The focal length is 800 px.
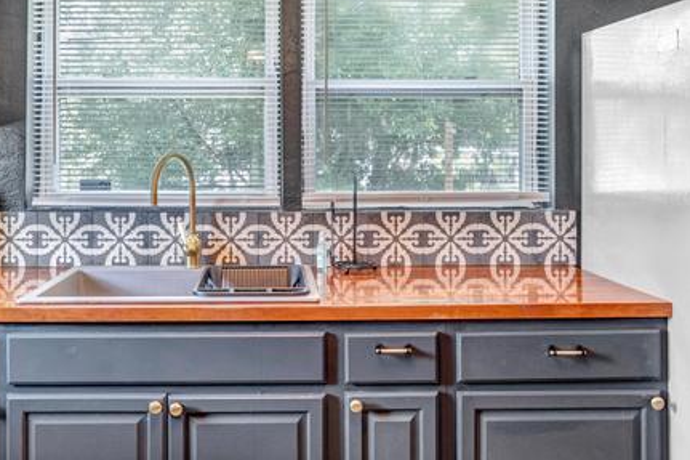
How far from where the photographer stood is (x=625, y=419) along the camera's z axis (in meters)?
2.28

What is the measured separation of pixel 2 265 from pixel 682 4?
7.54 feet

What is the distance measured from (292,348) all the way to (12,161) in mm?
1301

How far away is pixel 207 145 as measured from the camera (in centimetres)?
281

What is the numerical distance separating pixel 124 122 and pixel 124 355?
97cm

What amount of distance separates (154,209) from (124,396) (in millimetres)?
795

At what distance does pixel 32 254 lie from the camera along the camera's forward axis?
277cm

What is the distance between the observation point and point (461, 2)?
2835 millimetres

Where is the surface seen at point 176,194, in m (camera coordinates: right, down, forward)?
(-0.60, -0.13, 2.80)

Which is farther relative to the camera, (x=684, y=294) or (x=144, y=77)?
(x=144, y=77)

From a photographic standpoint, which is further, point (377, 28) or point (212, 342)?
point (377, 28)

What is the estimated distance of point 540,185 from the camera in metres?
2.92

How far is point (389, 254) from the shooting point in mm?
2874

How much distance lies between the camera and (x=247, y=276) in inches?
110

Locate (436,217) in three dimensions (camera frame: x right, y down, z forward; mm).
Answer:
(315, -53, 2879)

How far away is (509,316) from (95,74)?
5.32 ft

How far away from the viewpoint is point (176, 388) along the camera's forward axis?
7.12ft

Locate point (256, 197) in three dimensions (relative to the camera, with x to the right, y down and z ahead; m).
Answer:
(-0.32, -0.12, 2.82)

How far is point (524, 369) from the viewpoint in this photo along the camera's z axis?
2.24 metres

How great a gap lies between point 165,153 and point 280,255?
0.54 meters

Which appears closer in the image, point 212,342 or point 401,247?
point 212,342
